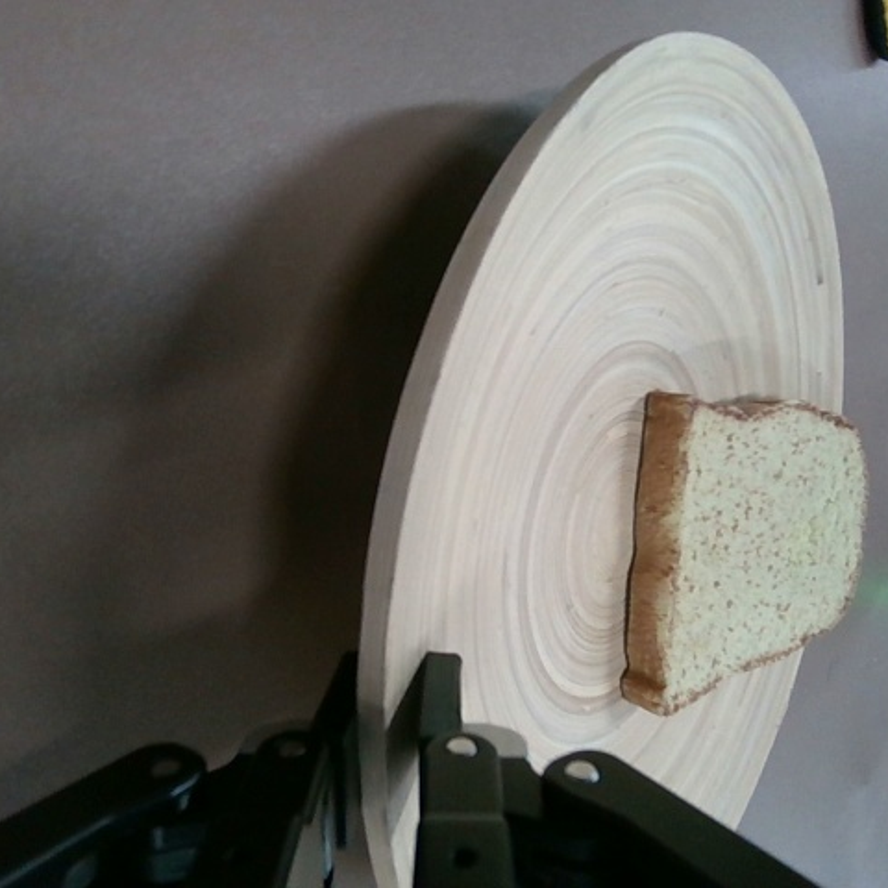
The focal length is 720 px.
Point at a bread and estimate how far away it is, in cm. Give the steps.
Pixel: (753, 485)
Opposite edges: (737, 673), (759, 402)
Span in the image = sqrt((759 - 737)^2 + (673 - 402)^2) = 272 px
Physical span: about 10.7 cm
Depth = focal length * physical span / span in the image = 720 * 10.7 / 272 = 28.3 cm
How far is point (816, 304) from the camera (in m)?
0.308
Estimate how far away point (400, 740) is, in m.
0.139
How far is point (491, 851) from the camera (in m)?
0.089
